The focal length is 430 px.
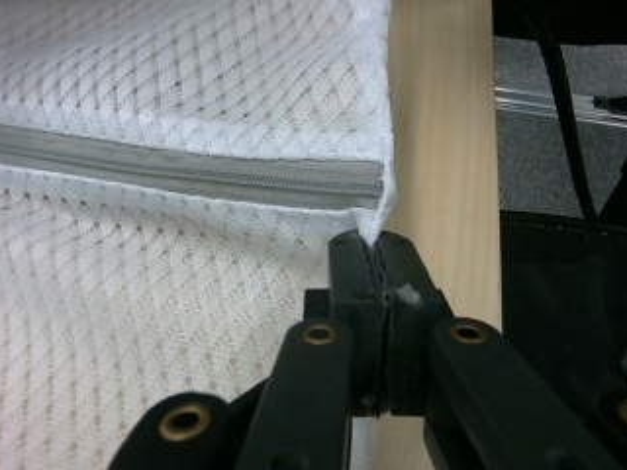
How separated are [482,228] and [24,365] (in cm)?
13.8

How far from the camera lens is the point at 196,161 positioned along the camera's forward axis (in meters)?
0.136

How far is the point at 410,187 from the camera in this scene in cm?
15.1

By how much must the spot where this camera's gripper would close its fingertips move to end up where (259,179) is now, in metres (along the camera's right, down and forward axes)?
(-0.031, -0.024, 0.016)

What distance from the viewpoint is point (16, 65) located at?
0.169 m

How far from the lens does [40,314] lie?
0.119m

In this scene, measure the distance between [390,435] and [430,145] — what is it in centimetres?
10.6

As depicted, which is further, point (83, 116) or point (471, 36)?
point (471, 36)

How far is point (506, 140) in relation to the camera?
1028mm

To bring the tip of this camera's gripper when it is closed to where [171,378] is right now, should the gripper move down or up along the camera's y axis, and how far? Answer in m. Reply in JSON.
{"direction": "down", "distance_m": 0.027}

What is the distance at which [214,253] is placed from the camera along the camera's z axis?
126mm

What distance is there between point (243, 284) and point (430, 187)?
75 millimetres

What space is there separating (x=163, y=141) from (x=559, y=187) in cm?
102.4

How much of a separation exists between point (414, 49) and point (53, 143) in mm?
148

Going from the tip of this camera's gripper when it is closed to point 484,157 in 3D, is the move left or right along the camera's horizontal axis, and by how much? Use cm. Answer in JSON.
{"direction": "right", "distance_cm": 4.9}

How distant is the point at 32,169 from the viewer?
0.144 m

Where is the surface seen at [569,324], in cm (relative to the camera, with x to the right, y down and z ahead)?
(10.7, 3.7, 17.3)

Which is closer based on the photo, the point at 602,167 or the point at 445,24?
the point at 445,24

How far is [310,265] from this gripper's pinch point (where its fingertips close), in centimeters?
1.7

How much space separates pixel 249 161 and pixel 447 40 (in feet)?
0.389

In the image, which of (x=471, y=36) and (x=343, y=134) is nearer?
(x=343, y=134)

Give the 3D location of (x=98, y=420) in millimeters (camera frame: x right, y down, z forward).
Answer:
(-50, 43, 101)

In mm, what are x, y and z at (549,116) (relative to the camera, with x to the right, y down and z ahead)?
(612, -308, 1070)

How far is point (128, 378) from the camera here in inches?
4.12

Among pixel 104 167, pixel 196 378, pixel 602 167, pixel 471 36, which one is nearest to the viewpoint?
pixel 196 378

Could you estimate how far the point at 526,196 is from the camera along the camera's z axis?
94.1 cm

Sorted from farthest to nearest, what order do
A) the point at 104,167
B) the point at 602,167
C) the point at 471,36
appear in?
the point at 602,167 → the point at 471,36 → the point at 104,167
